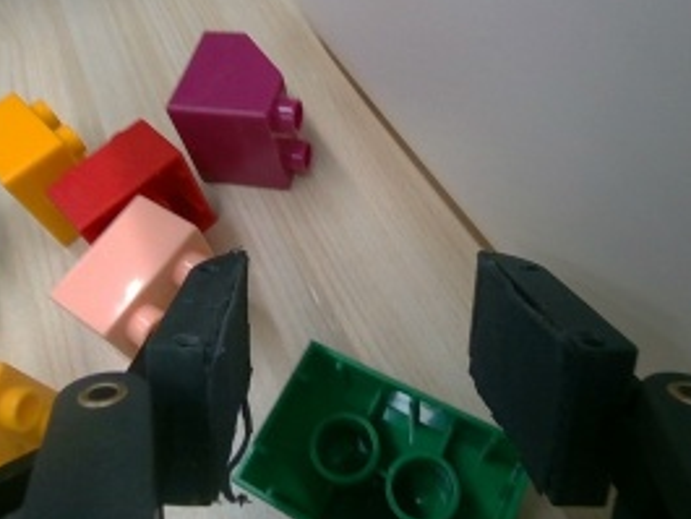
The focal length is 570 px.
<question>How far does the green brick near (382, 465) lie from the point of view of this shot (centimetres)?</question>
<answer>10.9cm</answer>
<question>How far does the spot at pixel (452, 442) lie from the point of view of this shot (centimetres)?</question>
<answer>10.9cm</answer>
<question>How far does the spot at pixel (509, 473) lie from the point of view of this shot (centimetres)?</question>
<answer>9.3cm</answer>
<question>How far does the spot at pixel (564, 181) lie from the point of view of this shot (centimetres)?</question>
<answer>9.8cm</answer>
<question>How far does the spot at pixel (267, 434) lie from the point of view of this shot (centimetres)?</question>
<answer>11.0cm</answer>
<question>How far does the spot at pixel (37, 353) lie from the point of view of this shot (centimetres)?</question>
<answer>15.0cm</answer>
